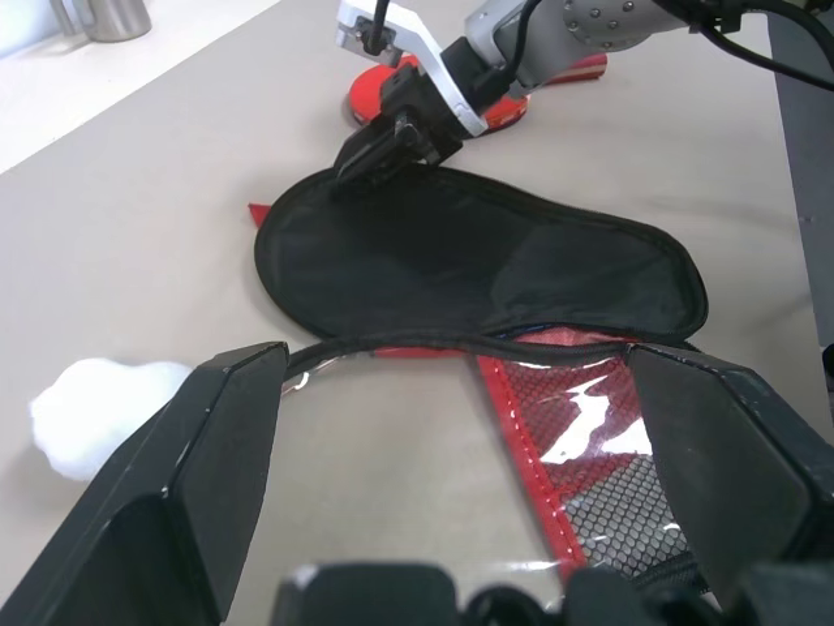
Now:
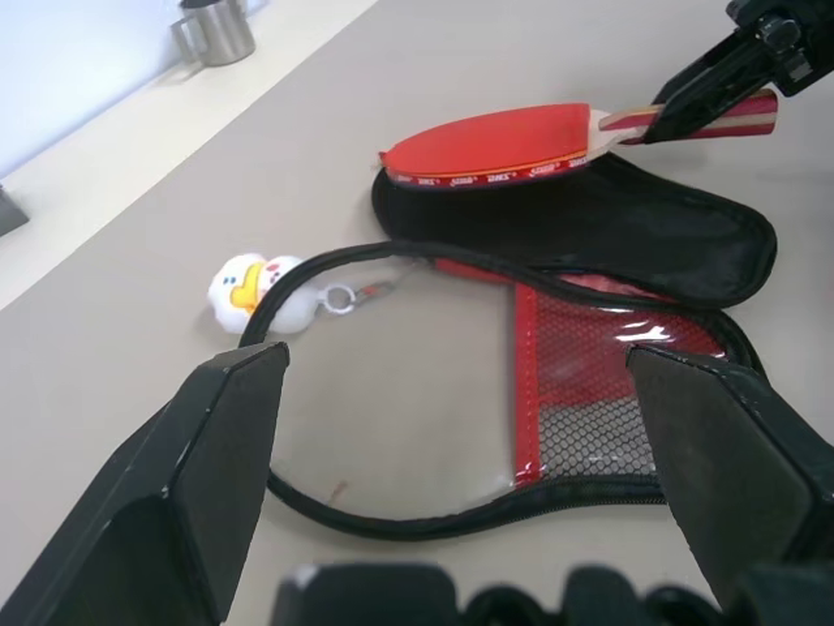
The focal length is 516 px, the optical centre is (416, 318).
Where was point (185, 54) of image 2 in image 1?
[65, 25]
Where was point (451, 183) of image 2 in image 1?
moved
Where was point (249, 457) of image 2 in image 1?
on the gripper
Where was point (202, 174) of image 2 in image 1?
[76, 163]
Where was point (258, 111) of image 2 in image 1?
[149, 98]
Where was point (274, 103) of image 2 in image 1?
[167, 91]
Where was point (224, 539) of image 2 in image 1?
on the gripper
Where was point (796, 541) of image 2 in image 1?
on the gripper
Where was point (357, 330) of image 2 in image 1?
hidden
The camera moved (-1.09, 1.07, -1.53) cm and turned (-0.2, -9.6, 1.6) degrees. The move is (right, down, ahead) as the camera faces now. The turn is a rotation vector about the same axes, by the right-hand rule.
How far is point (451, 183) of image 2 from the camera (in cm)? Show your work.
Match in image 1: it moved, so can't triangulate
Depth ≈ 28.8 cm
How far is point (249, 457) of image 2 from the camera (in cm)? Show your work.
Match in image 1: it moves with the camera, so can't triangulate
Depth ≈ 8.0 cm
